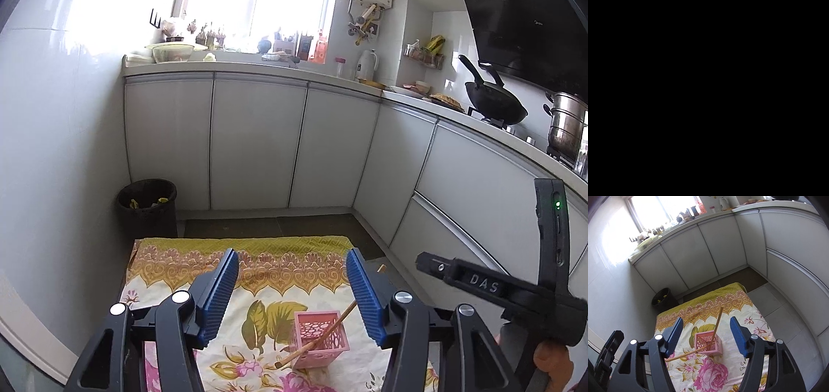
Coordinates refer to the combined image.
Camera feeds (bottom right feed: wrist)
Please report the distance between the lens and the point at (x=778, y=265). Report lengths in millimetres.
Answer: about 529 millimetres
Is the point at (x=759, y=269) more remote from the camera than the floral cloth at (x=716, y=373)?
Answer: yes
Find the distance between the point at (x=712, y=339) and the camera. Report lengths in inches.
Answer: about 11.0 inches
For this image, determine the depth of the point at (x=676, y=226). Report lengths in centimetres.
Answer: about 102.7 centimetres
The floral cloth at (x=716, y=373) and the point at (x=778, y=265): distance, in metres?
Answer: about 0.780 metres
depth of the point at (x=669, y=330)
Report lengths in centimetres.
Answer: about 8.4 centimetres
